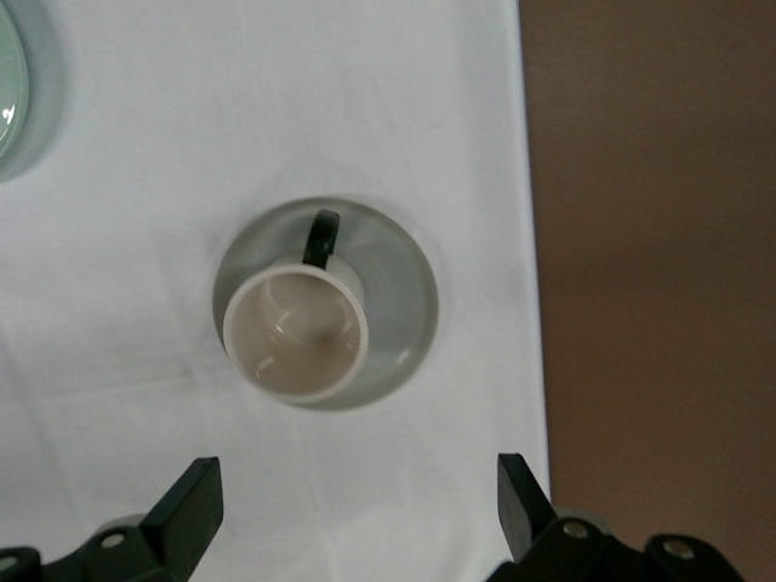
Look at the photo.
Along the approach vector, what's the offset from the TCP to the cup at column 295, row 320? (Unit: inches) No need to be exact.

9 in

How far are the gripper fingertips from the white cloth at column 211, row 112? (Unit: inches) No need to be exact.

11 in

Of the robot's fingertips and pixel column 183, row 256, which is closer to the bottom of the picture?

the robot's fingertips

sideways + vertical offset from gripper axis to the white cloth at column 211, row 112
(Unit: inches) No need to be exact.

left by 5 in and up by 7 in

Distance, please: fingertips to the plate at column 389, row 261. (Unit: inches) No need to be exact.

9 in

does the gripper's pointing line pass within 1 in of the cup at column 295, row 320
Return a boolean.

false

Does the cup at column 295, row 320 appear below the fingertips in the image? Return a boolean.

false

